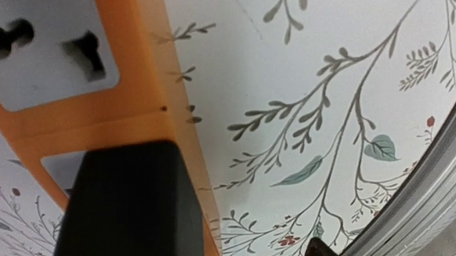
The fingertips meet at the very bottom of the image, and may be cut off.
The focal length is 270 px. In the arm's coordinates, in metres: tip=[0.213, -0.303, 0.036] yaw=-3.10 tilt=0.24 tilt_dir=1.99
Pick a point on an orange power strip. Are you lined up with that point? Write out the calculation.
Orange power strip: pixel (121, 26)
Where the gripper would land: (214, 188)
Error right in the picture ≈ -0.019 m
Error up in the picture ≈ 0.084 m
Picture right, in the arm's axes = (cos(yaw), sin(yaw)) = (cos(-3.10), sin(-3.10)) = (-0.999, -0.042)
Picture up, in the arm's axes = (-sin(yaw), cos(yaw)) = (0.042, -0.999)
Move = error right × picture right + error up × picture up = -0.019 × (-0.999, -0.042) + 0.084 × (0.042, -0.999) = (0.023, -0.083) m
Target = tip + move = (0.213, -0.303) + (0.023, -0.083) = (0.236, -0.386) m
Length of the move = √(0.023² + (-0.083)²) = 0.086 m
Lined up (within 0.02 m)? 0.086 ≥ 0.02, so no
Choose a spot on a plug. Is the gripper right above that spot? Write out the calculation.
Plug: pixel (128, 229)
Where the gripper would land: (214, 188)
Error right in the picture ≈ -0.019 m
Error up in the picture ≈ 0.054 m (measured parallel to the ground, though from here the point appears below the landing spot)
Picture right, in the arm's axes = (cos(yaw), sin(yaw)) = (cos(-3.10), sin(-3.10)) = (-0.999, -0.042)
Picture up, in the arm's axes = (-sin(yaw), cos(yaw)) = (0.042, -0.999)
Move = error right × picture right + error up × picture up = -0.019 × (-0.999, -0.042) + 0.054 × (0.042, -0.999) = (0.021, -0.053) m
Target = tip + move = (0.213, -0.303) + (0.021, -0.053) = (0.234, -0.356) m
Length of the move = √(0.021² + (-0.053)²) = 0.057 m
Lined up (within 0.02 m)? 0.057 ≥ 0.02, so no
